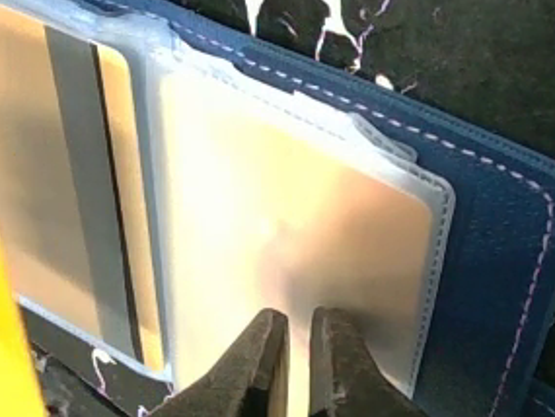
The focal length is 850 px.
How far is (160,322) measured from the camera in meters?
0.188

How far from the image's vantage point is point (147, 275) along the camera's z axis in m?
0.182

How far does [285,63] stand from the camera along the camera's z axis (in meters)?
0.133

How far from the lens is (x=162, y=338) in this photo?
7.53 inches

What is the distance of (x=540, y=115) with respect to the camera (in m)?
0.108

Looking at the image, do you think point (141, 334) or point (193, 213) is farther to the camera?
point (141, 334)

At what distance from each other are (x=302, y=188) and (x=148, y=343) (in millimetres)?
76

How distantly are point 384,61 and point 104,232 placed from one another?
0.278 feet

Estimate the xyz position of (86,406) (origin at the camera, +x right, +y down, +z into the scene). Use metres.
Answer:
(-0.063, 0.066, 0.284)

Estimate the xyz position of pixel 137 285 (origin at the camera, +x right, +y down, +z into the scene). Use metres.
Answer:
(-0.030, 0.017, 0.187)

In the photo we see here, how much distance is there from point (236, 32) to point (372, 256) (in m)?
0.043

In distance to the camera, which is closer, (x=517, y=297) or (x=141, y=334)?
(x=517, y=297)

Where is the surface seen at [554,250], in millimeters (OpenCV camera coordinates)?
(38, 6, 115)

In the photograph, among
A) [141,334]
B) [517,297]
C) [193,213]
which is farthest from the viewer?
[141,334]

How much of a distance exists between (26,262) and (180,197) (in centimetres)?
6.8

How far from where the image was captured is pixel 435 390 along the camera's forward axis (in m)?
0.144

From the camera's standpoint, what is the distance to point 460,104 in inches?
4.57

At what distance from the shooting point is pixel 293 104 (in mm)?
133

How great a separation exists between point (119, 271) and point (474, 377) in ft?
0.280

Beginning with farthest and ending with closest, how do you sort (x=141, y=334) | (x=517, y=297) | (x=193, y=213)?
1. (x=141, y=334)
2. (x=193, y=213)
3. (x=517, y=297)

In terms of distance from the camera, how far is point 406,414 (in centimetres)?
9.3
